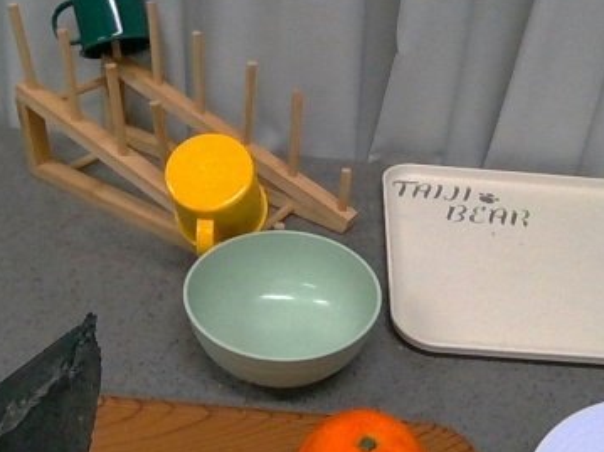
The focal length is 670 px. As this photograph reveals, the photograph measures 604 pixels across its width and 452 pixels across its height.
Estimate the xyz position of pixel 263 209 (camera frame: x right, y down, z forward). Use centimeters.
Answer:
(-3.1, -1.4, 55.2)

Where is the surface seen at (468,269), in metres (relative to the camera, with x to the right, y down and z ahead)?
(0.147, 0.039, 0.591)

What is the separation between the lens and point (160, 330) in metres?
0.507

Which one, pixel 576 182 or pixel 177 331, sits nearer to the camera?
pixel 177 331

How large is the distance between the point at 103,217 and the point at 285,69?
0.779 ft

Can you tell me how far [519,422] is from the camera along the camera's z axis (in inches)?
17.76

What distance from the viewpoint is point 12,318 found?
0.511 meters

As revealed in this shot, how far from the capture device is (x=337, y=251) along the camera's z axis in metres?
0.510

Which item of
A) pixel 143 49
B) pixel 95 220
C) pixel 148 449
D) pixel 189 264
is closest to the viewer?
pixel 148 449

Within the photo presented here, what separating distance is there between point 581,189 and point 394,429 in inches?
18.98

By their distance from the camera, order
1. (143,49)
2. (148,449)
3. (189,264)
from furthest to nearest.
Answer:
(143,49) > (189,264) > (148,449)

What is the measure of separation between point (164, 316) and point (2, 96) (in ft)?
1.346

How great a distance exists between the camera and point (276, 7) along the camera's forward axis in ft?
2.192

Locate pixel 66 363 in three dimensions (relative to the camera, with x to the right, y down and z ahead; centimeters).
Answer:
(-3.1, 1.8, 8.7)

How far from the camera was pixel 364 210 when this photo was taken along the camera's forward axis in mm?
669

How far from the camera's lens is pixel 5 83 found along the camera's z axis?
2.494 feet

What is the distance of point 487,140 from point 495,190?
0.189ft

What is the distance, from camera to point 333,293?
1.668ft

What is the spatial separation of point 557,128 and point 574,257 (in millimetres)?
155

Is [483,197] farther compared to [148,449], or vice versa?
[483,197]

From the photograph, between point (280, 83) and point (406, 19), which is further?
point (280, 83)

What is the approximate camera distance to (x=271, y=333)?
1.632 ft

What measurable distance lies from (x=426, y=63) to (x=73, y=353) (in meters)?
0.632
